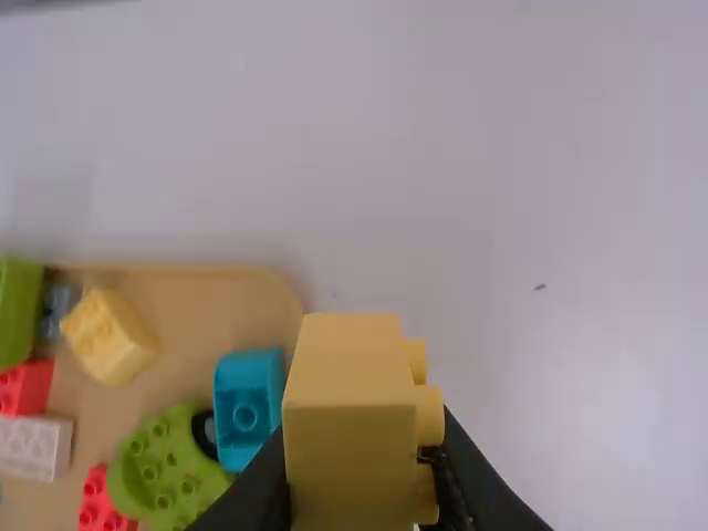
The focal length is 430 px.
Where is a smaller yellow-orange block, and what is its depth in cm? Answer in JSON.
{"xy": [108, 337], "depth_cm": 23.7}
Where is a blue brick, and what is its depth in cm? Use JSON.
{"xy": [249, 376], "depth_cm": 21.6}
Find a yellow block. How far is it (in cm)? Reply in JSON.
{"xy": [360, 415], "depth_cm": 5.6}
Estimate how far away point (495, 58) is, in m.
0.227
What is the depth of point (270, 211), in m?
0.248
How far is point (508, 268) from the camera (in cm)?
21.7
